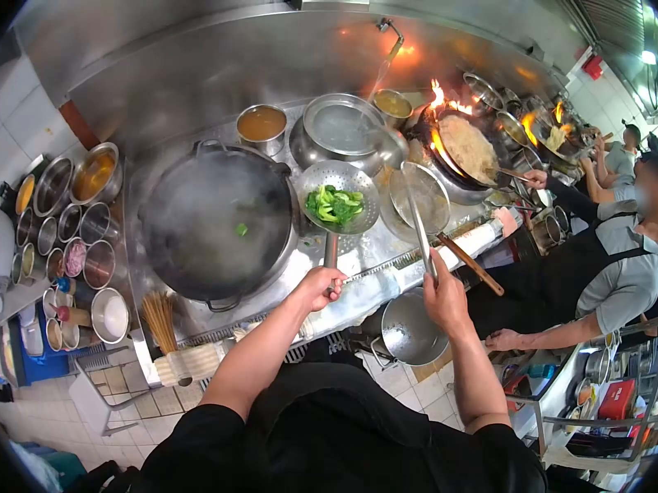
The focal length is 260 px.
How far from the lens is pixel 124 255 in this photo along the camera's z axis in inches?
26.46

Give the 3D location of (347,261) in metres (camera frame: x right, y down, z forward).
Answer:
(0.062, 0.049, 0.843)

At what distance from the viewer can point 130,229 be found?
0.715m

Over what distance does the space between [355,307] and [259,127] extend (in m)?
0.716

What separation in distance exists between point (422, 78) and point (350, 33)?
0.495 meters

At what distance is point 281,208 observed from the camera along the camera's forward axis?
0.678m

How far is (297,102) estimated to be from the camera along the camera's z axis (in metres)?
0.976

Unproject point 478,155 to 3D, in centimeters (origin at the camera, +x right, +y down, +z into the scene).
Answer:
(65.1, -39.1, 91.4)

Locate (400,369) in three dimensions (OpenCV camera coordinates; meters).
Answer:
(0.438, 0.778, 1.420)

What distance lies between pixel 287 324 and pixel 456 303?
32.1 centimetres

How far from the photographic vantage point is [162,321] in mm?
610

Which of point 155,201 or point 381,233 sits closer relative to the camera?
point 155,201

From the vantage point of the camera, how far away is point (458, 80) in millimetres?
1129

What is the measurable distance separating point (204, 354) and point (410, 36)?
5.739ft

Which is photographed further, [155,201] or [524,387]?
[524,387]

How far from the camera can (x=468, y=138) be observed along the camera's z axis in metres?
0.932

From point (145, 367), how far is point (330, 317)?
61.7cm

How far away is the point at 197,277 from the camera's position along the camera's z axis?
0.620 meters

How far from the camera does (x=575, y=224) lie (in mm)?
1012

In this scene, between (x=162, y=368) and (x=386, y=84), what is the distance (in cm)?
157.1
